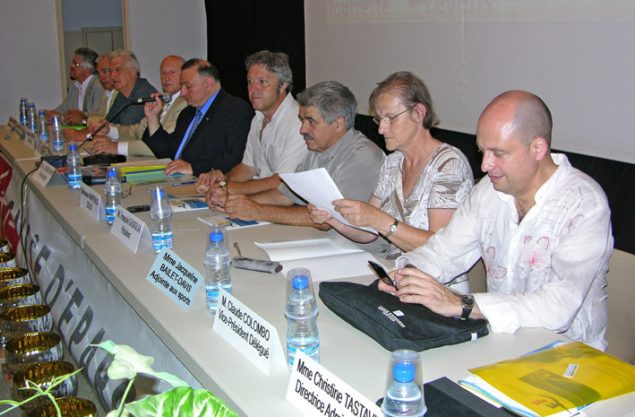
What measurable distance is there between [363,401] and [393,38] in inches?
139

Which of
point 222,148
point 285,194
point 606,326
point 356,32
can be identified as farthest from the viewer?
point 356,32

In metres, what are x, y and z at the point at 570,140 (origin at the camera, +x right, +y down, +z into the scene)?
(1.22, -0.33, 2.96)

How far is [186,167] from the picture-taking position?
3213 mm

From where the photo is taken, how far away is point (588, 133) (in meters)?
2.86

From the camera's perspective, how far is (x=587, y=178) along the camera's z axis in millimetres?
1573

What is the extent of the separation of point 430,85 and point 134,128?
203 cm

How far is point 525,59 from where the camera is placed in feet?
10.3

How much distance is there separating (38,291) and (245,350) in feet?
4.70

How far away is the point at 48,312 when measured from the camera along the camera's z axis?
2.16 m

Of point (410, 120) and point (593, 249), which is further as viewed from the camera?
point (410, 120)

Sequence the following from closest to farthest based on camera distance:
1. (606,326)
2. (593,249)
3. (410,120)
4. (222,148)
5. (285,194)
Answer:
(593,249) → (606,326) → (410,120) → (285,194) → (222,148)

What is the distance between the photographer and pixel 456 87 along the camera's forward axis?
3623 millimetres

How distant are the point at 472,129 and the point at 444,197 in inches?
65.7

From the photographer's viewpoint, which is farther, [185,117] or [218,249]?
[185,117]

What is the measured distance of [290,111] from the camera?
313cm

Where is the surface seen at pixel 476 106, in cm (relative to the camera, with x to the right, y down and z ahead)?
(90, -58, 349)

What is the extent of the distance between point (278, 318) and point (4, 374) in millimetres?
1665

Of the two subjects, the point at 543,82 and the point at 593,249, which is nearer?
the point at 593,249

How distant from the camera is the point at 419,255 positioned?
5.89 feet

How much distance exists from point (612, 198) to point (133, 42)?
5988 mm

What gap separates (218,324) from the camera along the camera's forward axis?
4.60 feet

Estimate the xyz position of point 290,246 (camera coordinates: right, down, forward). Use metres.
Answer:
(-0.09, 0.13, 2.04)
